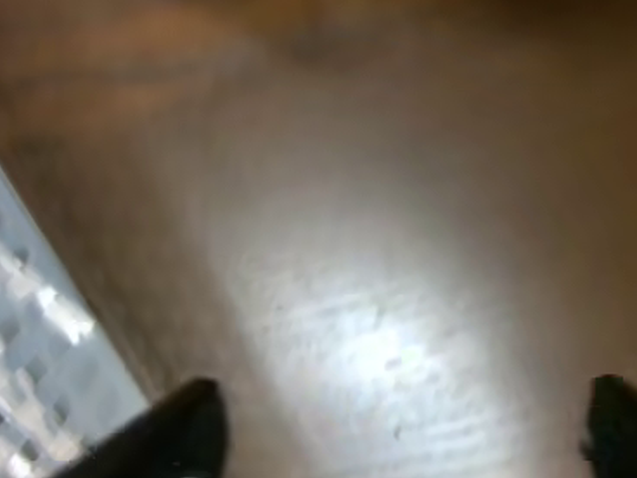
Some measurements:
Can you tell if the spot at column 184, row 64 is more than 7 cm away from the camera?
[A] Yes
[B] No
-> [A]
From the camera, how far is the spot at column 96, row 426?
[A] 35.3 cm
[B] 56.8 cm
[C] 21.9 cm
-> [C]
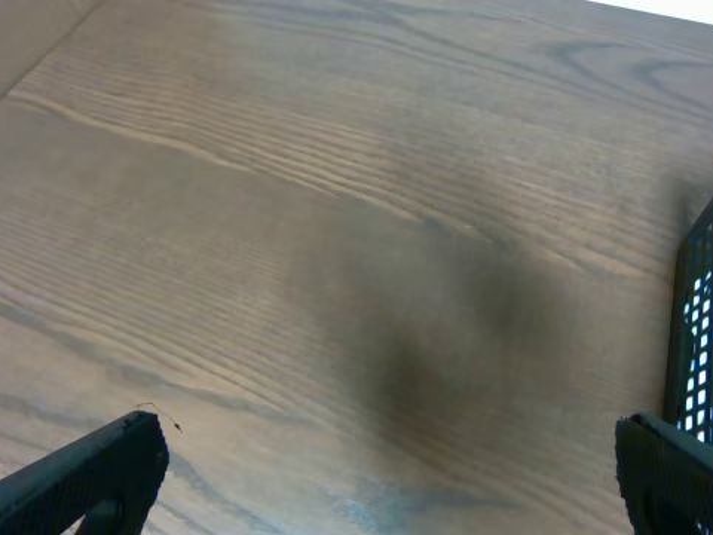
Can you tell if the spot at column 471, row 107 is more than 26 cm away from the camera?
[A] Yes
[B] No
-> [A]
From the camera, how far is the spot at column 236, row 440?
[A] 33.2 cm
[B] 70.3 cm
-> [A]
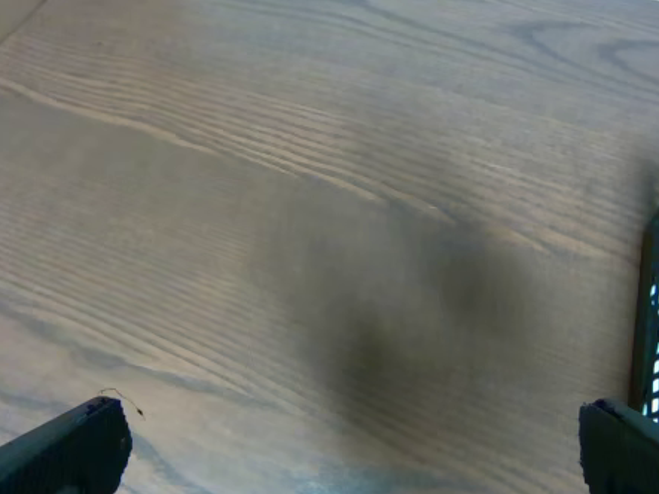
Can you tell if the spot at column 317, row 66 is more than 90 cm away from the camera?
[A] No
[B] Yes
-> [A]
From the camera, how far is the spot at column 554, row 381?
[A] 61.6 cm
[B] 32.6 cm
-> [B]
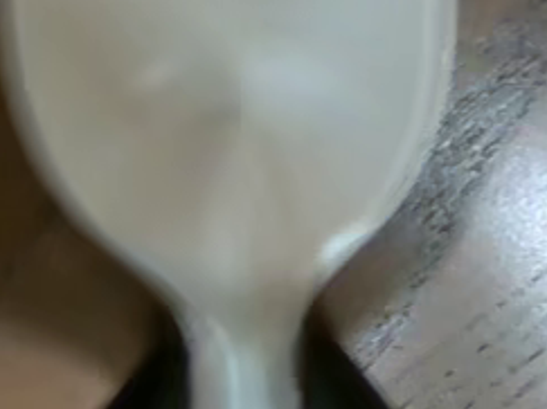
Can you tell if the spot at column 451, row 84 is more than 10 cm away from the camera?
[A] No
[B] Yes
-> [A]
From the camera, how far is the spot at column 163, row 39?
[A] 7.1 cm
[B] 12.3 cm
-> [A]
